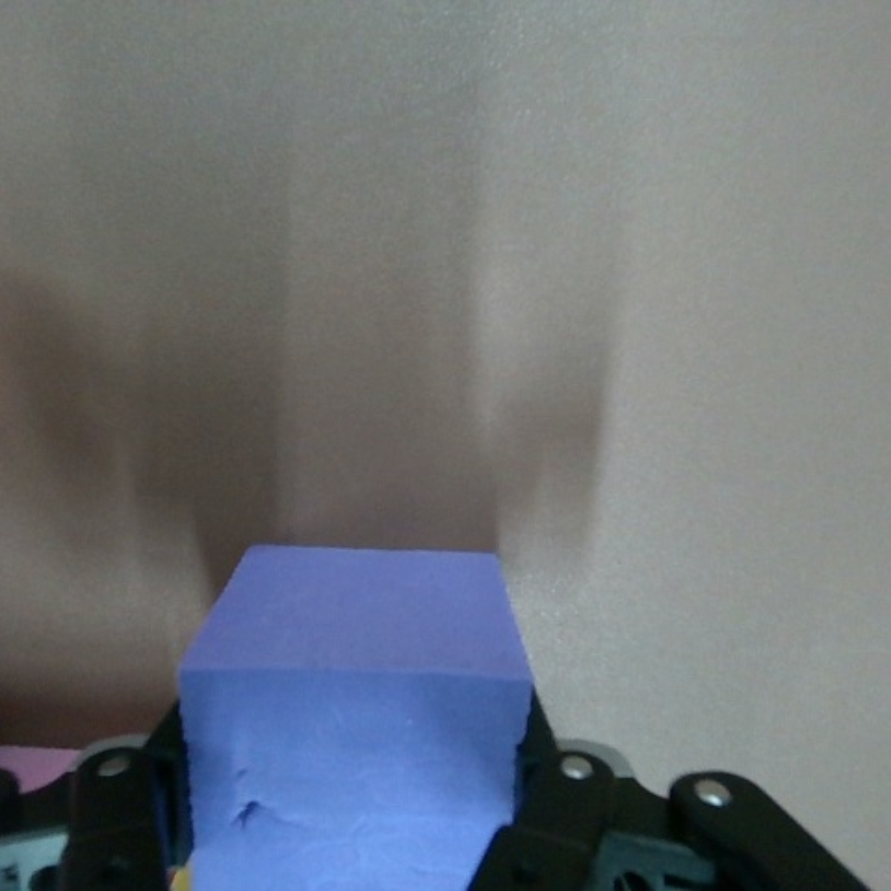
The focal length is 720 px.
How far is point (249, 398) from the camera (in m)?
0.164
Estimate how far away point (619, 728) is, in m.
0.185
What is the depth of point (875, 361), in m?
0.162
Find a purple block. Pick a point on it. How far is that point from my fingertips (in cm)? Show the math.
Where the fingertips would meet: pixel (363, 725), depth ≈ 16.4 cm
Purple block: pixel (355, 682), depth ≈ 11.6 cm
Ahead = object depth − fingertip depth = 11.6 − 16.4 = -4.8 cm
Right of the fingertips ≈ 0.2 cm
Down from the fingertips ≈ -2.5 cm
Total distance = √(ahead² + right² + down²) = √((-4.8)² + 0.2² + (-2.5)²) = 5.4 cm
